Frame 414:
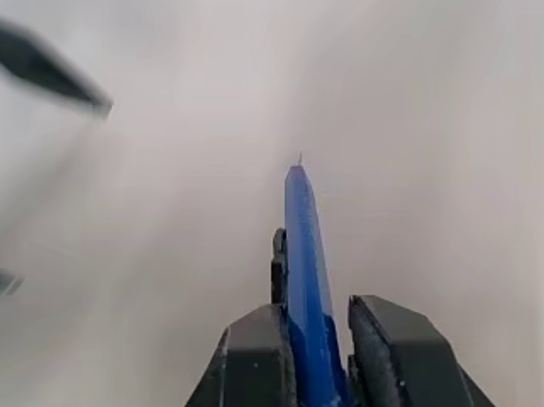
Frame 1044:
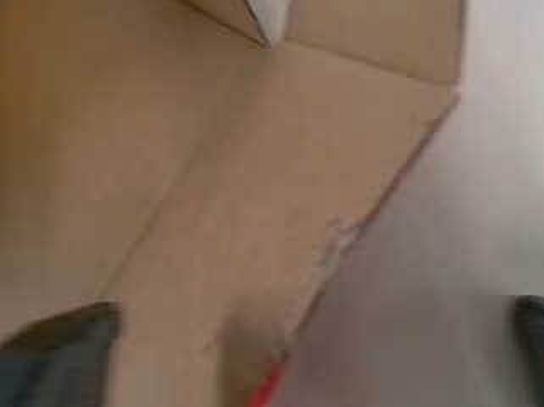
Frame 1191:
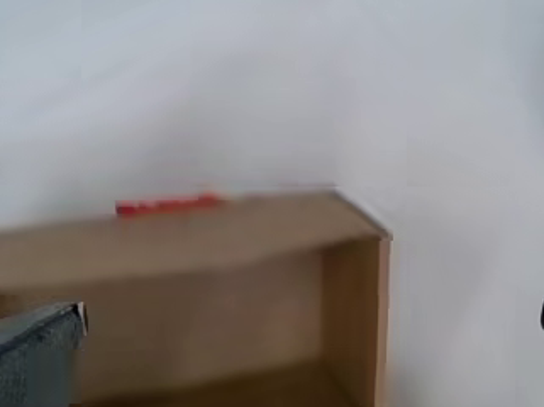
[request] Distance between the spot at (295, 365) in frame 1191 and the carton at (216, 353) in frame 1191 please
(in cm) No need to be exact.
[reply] Estimated: 4 cm.
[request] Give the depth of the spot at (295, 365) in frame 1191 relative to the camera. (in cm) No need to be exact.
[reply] Approximately 31 cm.
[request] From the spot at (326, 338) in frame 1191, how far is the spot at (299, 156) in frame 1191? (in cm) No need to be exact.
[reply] 13 cm or so.
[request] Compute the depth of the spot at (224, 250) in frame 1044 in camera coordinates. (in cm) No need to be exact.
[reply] I'd say 12 cm.
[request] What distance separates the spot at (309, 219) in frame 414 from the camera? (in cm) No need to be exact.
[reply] 11 cm from the camera.
